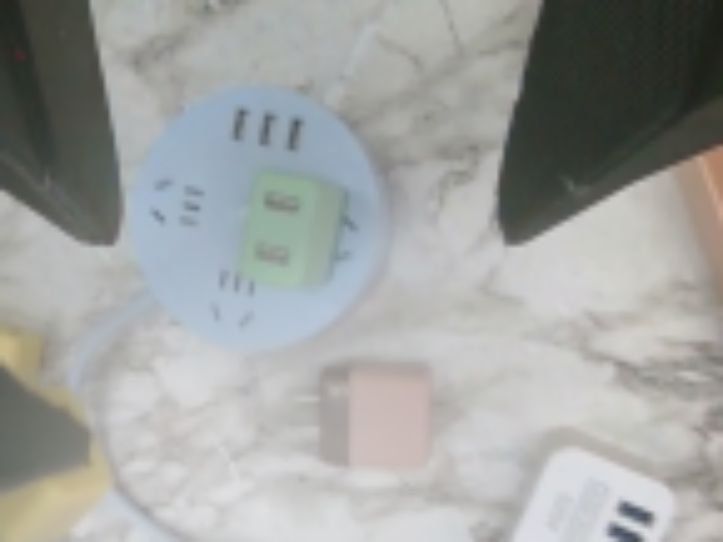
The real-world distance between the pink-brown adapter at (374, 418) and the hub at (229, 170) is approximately 12 centimetres.
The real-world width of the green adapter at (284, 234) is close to 4 centimetres.
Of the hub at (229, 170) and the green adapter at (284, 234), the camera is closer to the green adapter.
